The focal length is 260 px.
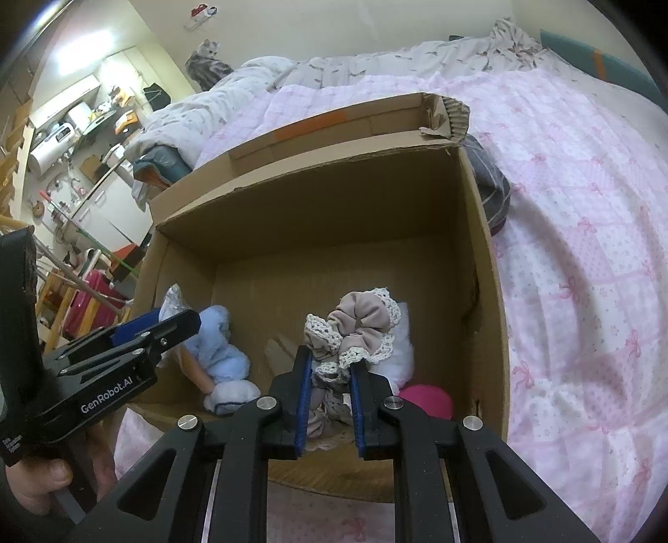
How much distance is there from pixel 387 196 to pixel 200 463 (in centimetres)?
18.2

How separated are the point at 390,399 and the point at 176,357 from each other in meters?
0.241

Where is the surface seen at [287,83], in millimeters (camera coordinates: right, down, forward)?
(-148, -696, 651)

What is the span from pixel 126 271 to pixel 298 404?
5.966ft

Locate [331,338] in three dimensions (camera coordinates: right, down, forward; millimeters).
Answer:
(0, 22, 117)

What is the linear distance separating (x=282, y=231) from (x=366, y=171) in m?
0.103

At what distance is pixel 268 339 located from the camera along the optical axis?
0.240 metres

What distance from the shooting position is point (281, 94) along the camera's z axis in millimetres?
611

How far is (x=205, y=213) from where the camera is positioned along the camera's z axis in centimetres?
19.9

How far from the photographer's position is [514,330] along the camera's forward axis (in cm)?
17.1

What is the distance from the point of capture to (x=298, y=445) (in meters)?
0.066

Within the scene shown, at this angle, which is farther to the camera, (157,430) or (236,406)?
(157,430)

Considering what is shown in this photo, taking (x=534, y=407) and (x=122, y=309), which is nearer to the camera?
(x=534, y=407)

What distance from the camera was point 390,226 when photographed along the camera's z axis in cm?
20.8

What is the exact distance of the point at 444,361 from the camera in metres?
0.177

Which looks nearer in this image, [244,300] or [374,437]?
[374,437]

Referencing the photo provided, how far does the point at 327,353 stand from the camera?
11.8 centimetres
